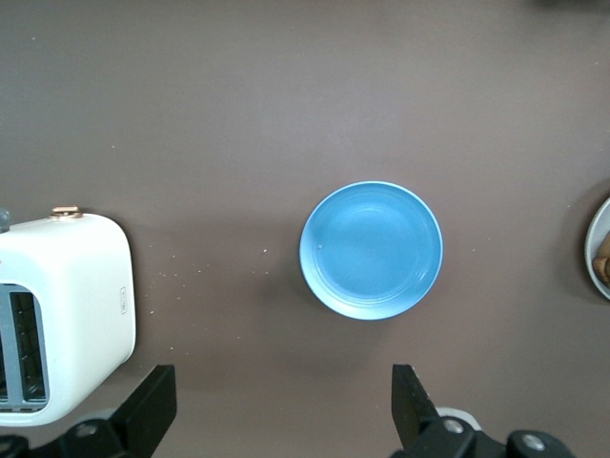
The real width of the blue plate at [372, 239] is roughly 19.7 cm.
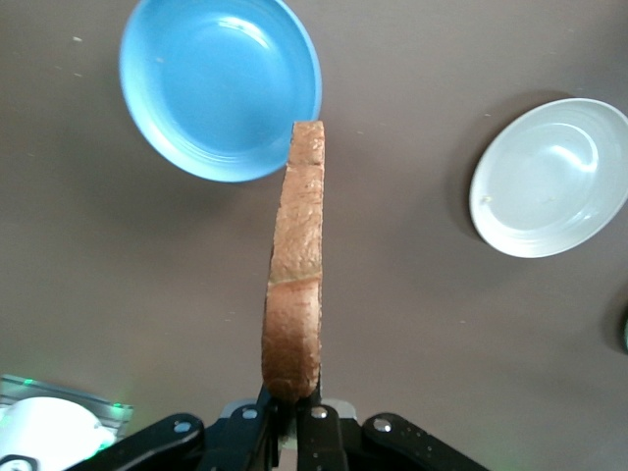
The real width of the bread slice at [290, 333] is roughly 1.8 cm.
